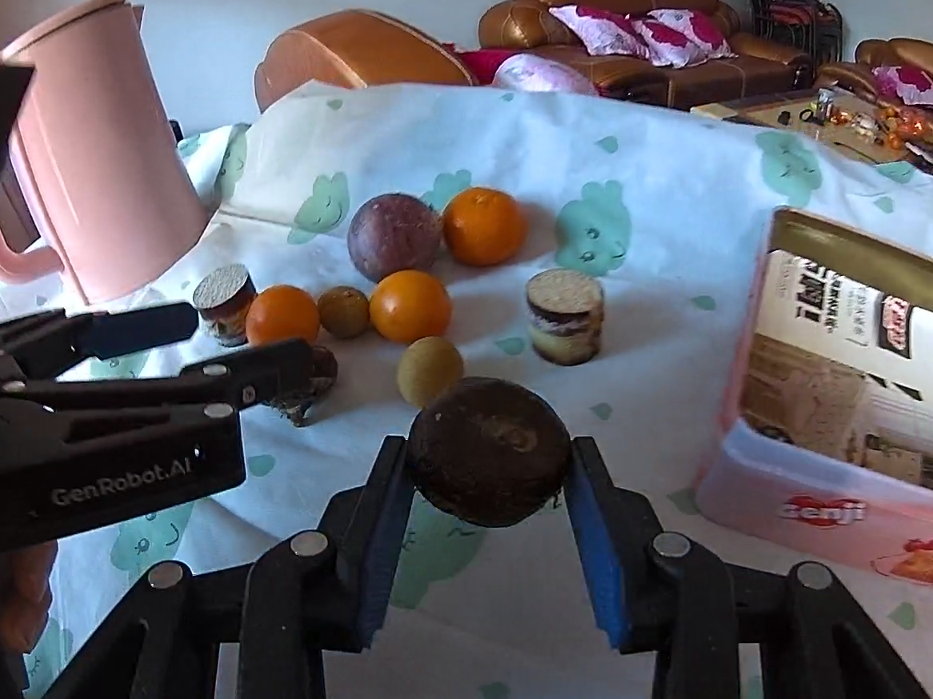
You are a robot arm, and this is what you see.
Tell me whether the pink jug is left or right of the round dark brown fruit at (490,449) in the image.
left
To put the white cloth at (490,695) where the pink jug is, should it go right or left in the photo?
left
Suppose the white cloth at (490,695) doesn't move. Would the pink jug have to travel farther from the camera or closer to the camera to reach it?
closer
